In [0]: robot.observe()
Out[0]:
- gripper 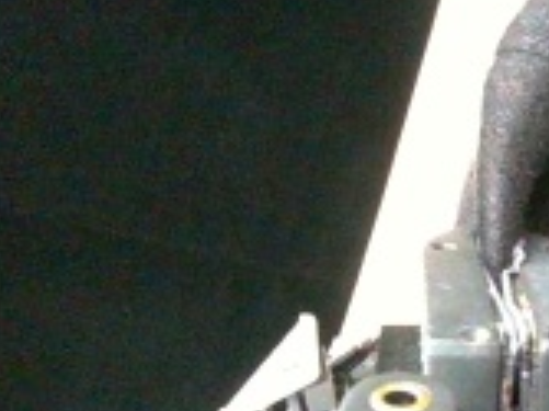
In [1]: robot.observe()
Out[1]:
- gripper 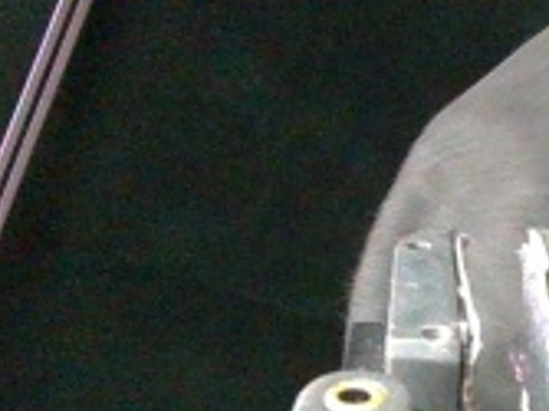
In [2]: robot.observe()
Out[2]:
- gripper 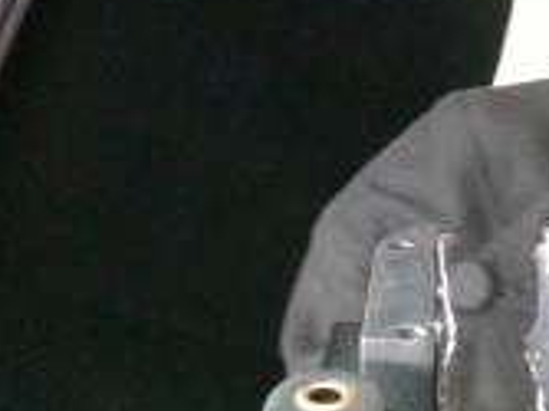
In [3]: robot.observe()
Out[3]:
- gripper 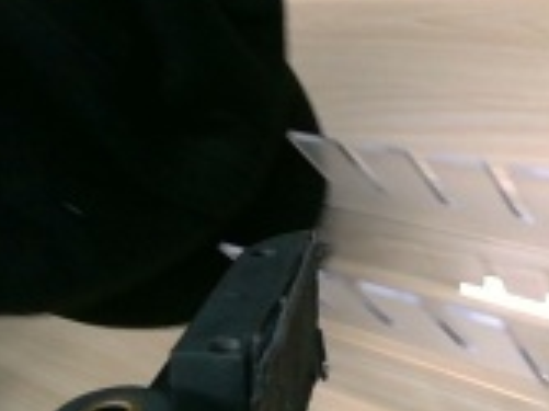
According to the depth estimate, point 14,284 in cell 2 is 1.2 meters from the camera.
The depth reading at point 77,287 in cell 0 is 1.3 meters.
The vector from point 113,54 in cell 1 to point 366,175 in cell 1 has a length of 0.4 meters.
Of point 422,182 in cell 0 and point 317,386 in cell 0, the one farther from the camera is point 422,182 in cell 0.
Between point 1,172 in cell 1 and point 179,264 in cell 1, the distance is 0.3 meters.
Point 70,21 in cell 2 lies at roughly 1.1 meters from the camera.
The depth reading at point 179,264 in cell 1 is 1.2 meters.
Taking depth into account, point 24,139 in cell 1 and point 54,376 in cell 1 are 0.4 meters apart.
